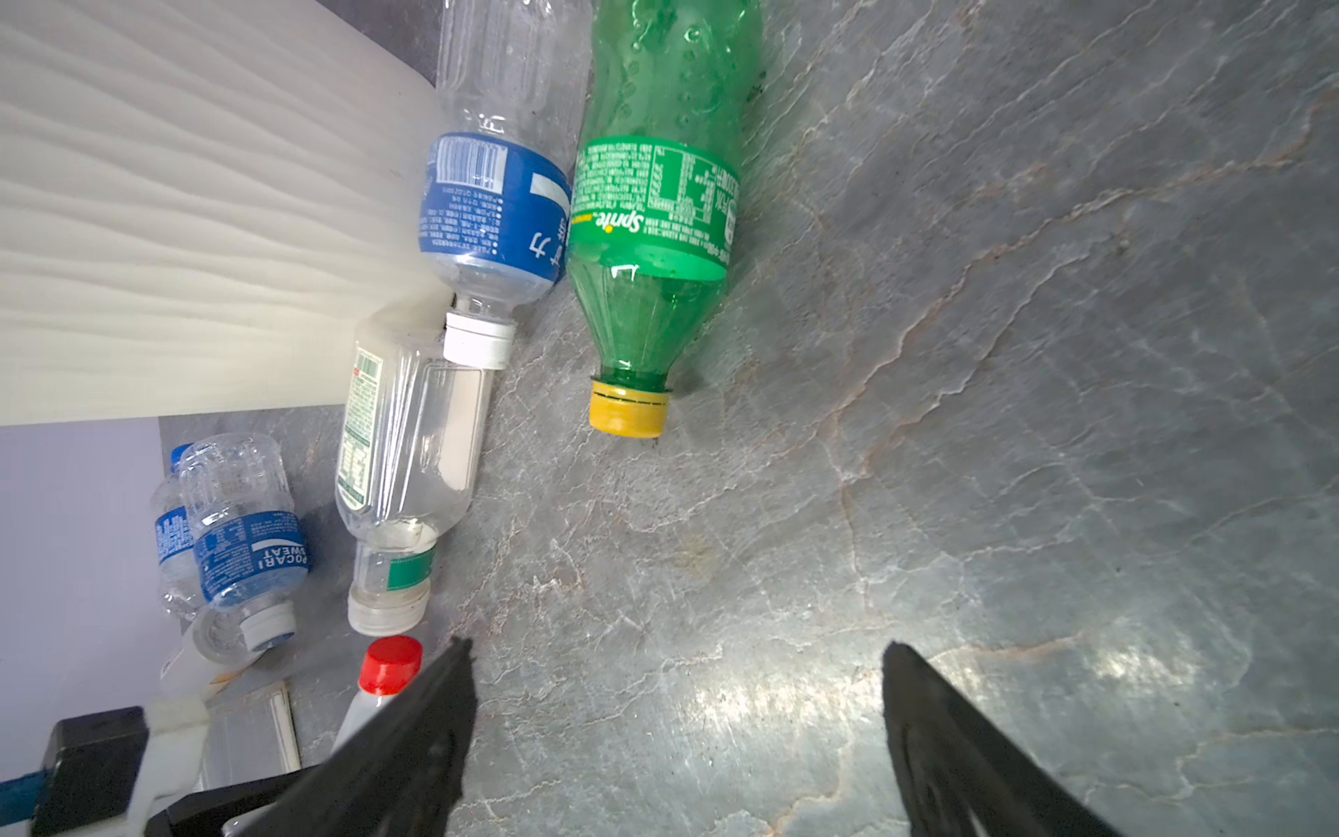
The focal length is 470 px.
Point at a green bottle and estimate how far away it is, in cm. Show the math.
Position in the image: (676, 50)
Edges: (574, 204), (734, 223)
Apparent size = √((734 - 574)² + (223 - 204)²) = 161 px
Actual size ≈ 5.5 cm
Depth = focal length × actual size / apparent size = 470 × 5.5 / 161 = 16.1 cm
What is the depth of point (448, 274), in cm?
20.7
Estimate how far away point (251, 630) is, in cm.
34.8
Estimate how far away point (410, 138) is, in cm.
25.8
